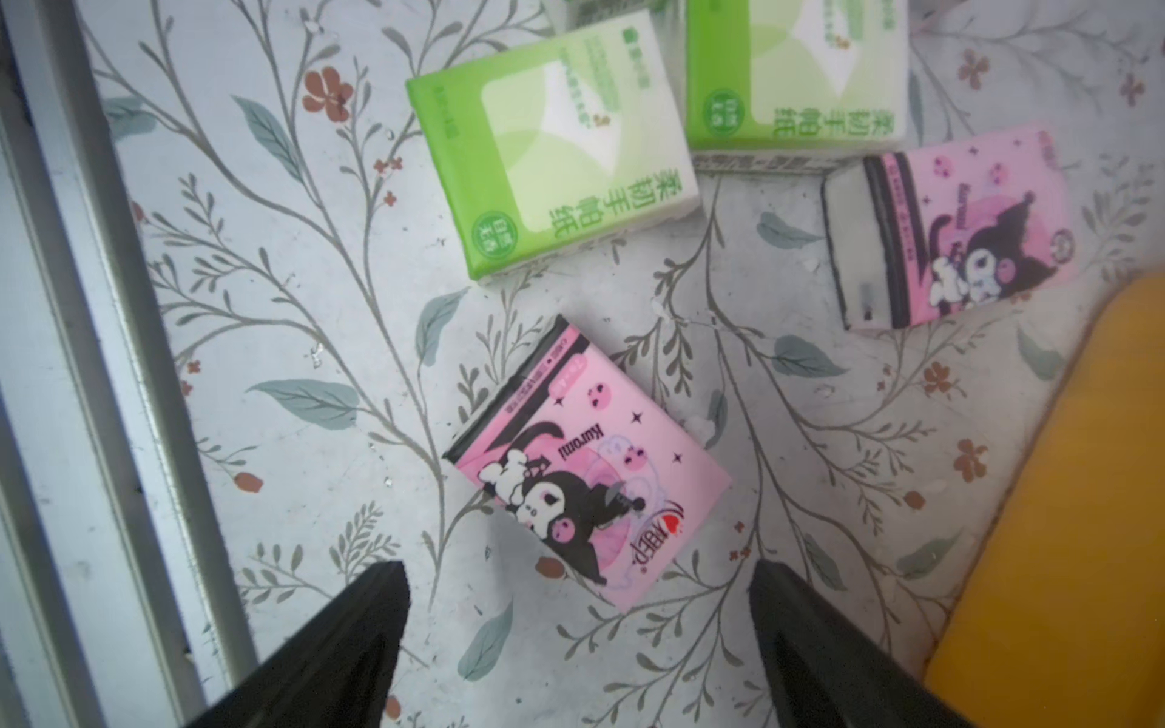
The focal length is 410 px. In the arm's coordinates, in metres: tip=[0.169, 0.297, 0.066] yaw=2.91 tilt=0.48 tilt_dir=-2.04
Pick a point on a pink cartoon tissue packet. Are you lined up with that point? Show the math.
Pink cartoon tissue packet: at (572, 448)
Going straight down, the gripper lands at: (569, 539)
Offset right in the image: about 0.001 m
Offset up in the image: about 0.026 m
Image right, in the arm's axes = (cos(yaw), sin(yaw)) = (cos(2.91), sin(2.91)) = (-0.973, 0.230)
Image up, in the arm's axes = (-sin(yaw), cos(yaw)) = (-0.230, -0.973)
Move = offset right * image right + offset up * image up = 0.001 * (-0.973, 0.230) + 0.026 * (-0.230, -0.973) = (-0.007, -0.025) m
Target = tip + move = (0.169, 0.297) + (-0.007, -0.025) = (0.162, 0.272) m
Distance to move = sqrt((-0.007)^2 + (-0.025)^2) = 0.026 m
Lined up (within 0.02 m)? 0.026 >= 0.02, so no
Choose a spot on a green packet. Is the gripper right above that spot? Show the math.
Green packet: at (552, 127)
Going straight down, the gripper lands at: (569, 539)
Offset right in the image: about -0.006 m
Offset up in the image: about 0.111 m
Image right, in the arm's axes = (cos(yaw), sin(yaw)) = (cos(2.91), sin(2.91)) = (-0.973, 0.230)
Image up, in the arm's axes = (-sin(yaw), cos(yaw)) = (-0.230, -0.973)
Move = offset right * image right + offset up * image up = -0.006 * (-0.973, 0.230) + 0.111 * (-0.230, -0.973) = (-0.020, -0.109) m
Target = tip + move = (0.169, 0.297) + (-0.020, -0.109) = (0.149, 0.188) m
Distance to move = sqrt((-0.020)^2 + (-0.109)^2) = 0.111 m
Lined up (within 0.02 m)? 0.111 >= 0.02, so no
